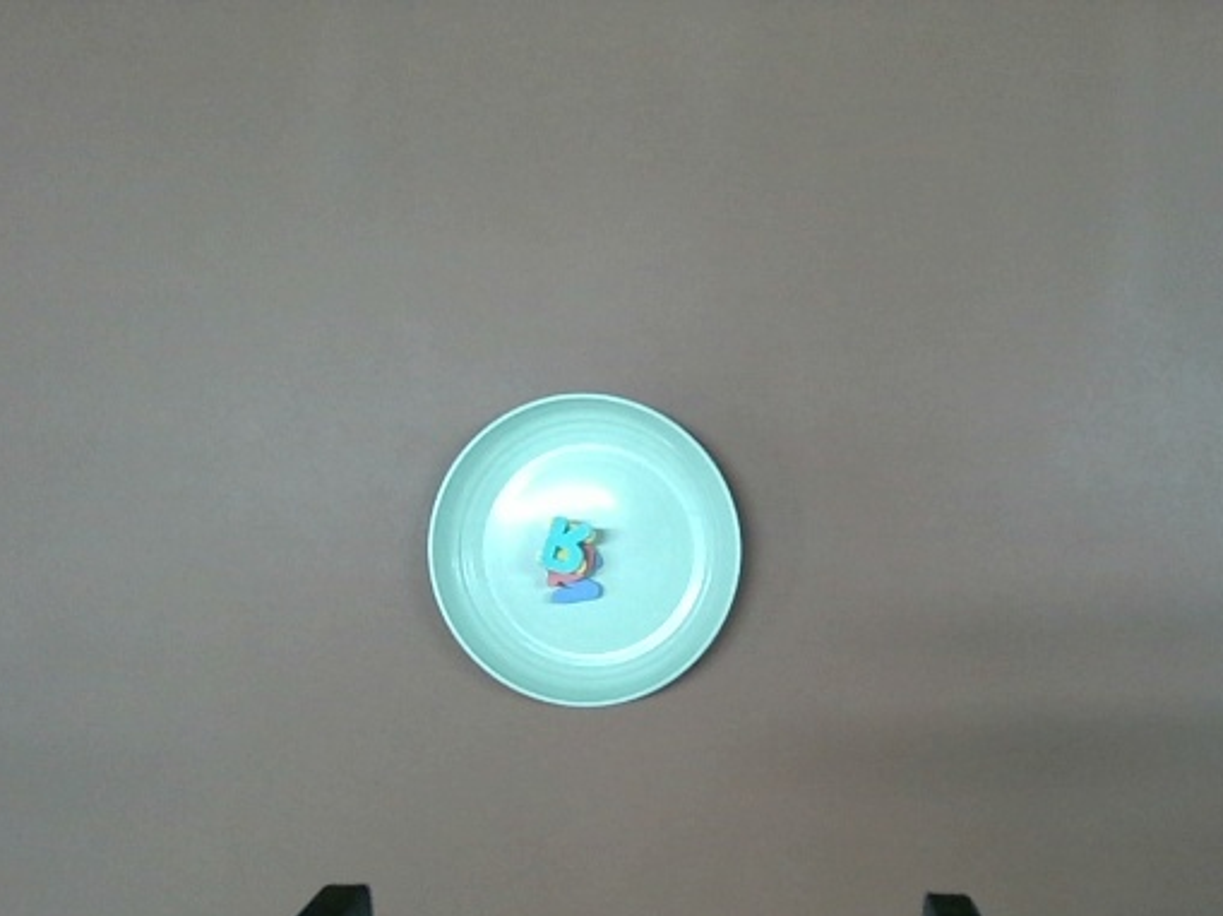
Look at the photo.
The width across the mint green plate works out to 20.0 cm.
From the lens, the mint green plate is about 61.2 cm away.
